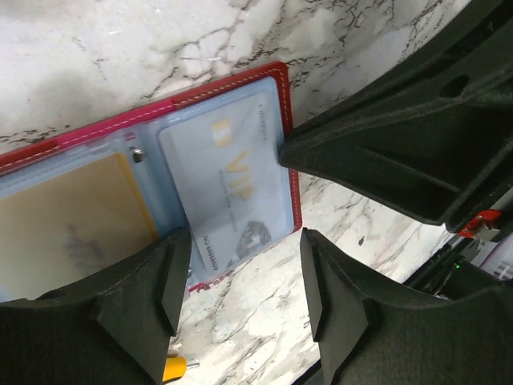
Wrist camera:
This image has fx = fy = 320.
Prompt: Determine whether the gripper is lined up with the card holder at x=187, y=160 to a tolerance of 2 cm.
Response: no

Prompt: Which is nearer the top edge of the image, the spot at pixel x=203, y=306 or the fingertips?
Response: The fingertips are closer to the top edge than the spot at pixel x=203, y=306.

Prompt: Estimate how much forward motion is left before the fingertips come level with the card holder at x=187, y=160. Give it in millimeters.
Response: 17 mm ahead.

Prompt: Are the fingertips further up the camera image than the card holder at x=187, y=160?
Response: No.

